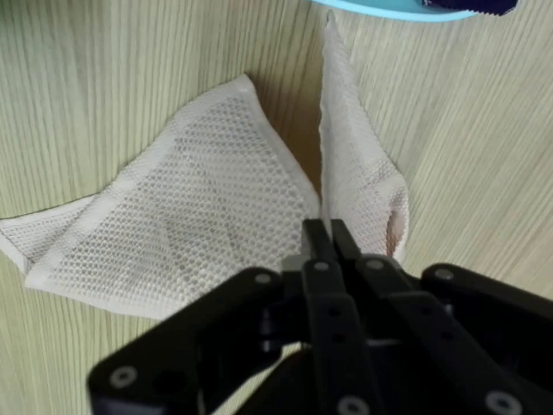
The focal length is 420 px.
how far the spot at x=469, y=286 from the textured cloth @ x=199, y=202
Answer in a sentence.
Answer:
The actual distance between the spot at x=469, y=286 and the textured cloth @ x=199, y=202 is close to 22.6 centimeters.
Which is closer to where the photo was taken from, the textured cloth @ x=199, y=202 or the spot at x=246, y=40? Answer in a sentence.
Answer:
Of the textured cloth @ x=199, y=202 and the spot at x=246, y=40, nearest the camera position is the spot at x=246, y=40.
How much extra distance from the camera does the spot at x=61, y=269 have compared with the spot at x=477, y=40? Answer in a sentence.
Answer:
From the viewpoint, the spot at x=61, y=269 is farther than the spot at x=477, y=40 by approximately 8.0 centimeters.
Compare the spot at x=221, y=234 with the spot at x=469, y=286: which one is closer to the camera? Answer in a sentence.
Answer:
Between the spot at x=469, y=286 and the spot at x=221, y=234, the nearer to the camera turns out to be the spot at x=469, y=286.
